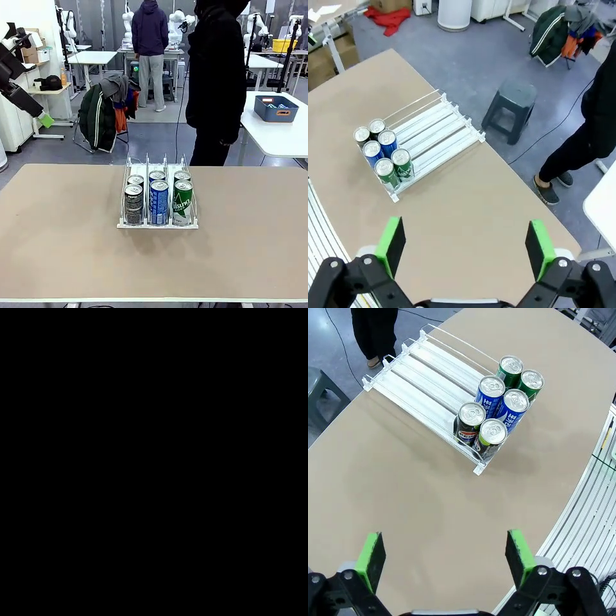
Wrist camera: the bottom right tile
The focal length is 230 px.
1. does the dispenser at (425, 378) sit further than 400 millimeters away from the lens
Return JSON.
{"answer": true}
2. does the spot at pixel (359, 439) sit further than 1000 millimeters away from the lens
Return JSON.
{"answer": false}
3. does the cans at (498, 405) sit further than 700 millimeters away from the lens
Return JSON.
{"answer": false}
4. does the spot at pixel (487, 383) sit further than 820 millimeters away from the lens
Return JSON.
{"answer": false}
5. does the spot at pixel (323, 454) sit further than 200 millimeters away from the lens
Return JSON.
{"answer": true}
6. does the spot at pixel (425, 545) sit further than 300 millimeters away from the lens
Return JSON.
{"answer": true}
